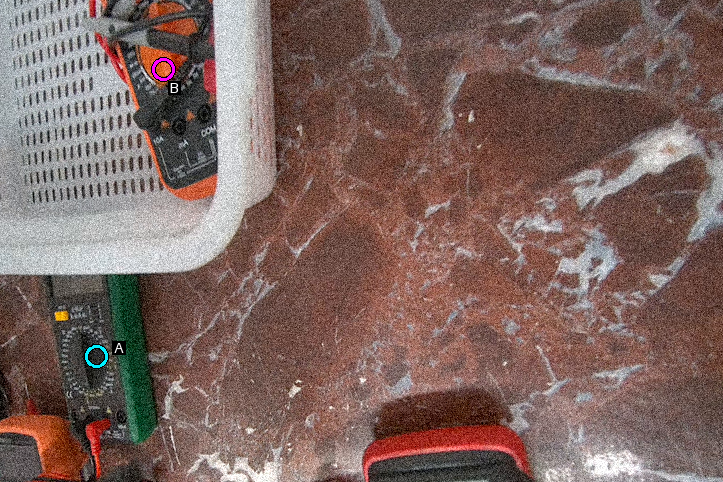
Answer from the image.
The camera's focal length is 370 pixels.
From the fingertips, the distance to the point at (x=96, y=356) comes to twenty-seven centimetres.
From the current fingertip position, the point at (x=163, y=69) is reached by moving nine centimetres left, nine centimetres up and eighteen centimetres forward.
